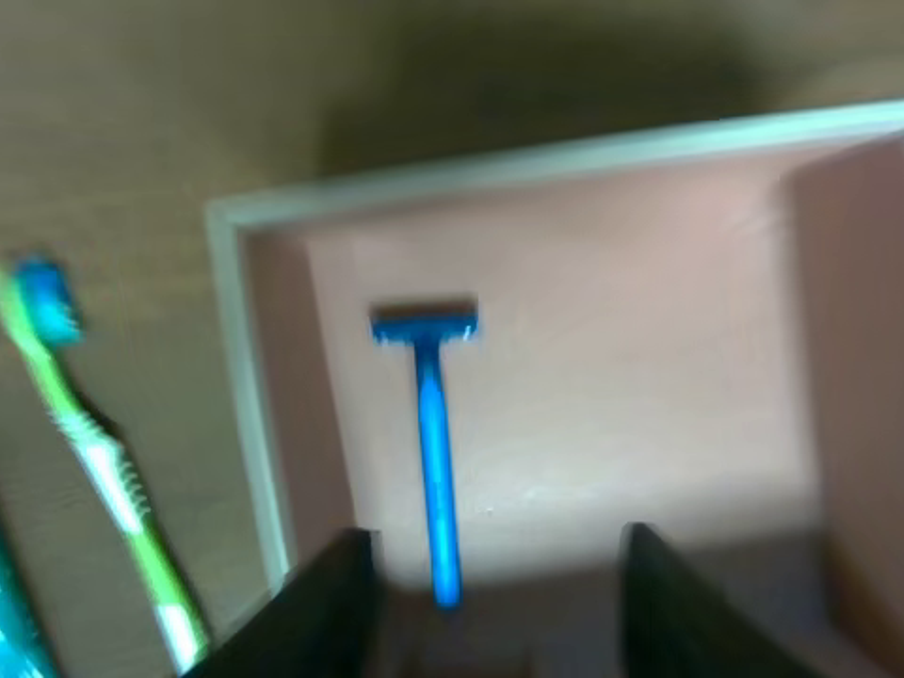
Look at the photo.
[request] Someone told to hand over the left one of the blue razor at (x=422, y=326) and the green toothbrush at (x=95, y=445), as seen in this photo, gives the blue razor at (x=422, y=326). Was that wrong?
[reply] yes
[request] Which sideways nudge to the blue razor at (x=422, y=326) is the risky one with the green toothbrush at (x=95, y=445) nearby, left or right from the camera's view?
[reply] left
[request] If the picture were flipped upside down, would the blue razor at (x=422, y=326) be below the green toothbrush at (x=95, y=445)?
[reply] yes
